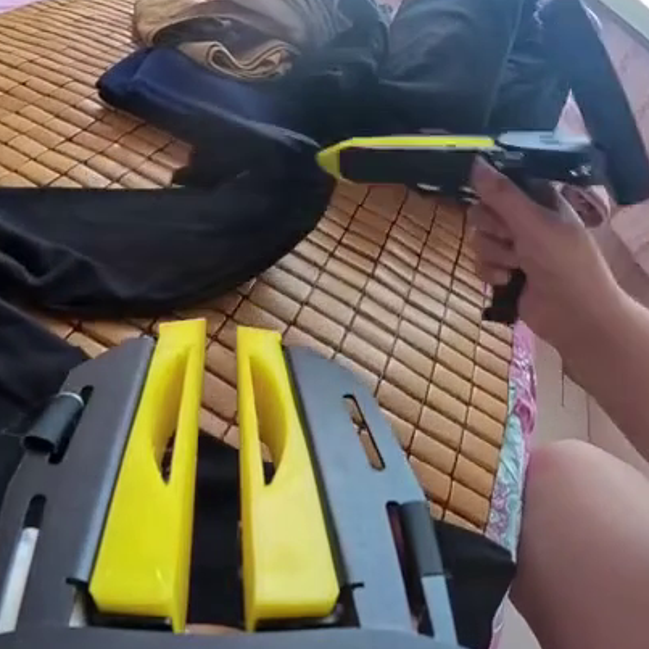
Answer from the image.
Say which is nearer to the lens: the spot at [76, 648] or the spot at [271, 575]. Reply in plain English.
Between the spot at [76, 648] and the spot at [271, 575], the one closer to the camera is the spot at [76, 648].
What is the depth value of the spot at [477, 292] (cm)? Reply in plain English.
In camera coordinates, the spot at [477, 292] has a depth of 39.4 cm.
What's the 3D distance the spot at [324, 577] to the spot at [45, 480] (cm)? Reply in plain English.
The spot at [45, 480] lies at a distance from the spot at [324, 577] of about 5.1 cm.
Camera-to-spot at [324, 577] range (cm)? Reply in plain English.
The picture puts the spot at [324, 577] at a depth of 6.5 cm.
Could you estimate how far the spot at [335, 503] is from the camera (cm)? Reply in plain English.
From the lens, the spot at [335, 503] is about 7.7 cm away.
